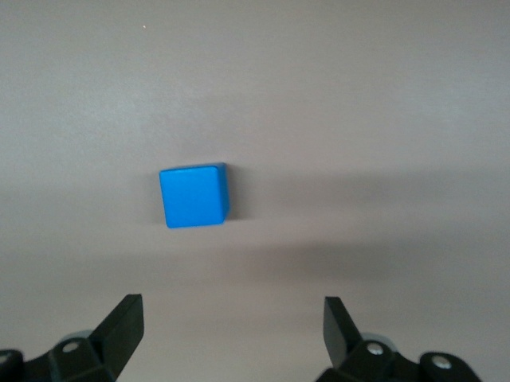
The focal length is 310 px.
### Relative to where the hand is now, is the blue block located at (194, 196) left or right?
Left.

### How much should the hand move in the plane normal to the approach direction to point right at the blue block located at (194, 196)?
Left: 3.9 centimetres, up: 4.6 centimetres.

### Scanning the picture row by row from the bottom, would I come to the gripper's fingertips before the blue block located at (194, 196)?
Yes.

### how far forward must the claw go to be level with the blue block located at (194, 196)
8.9 centimetres.

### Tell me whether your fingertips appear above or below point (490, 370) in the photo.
Above.

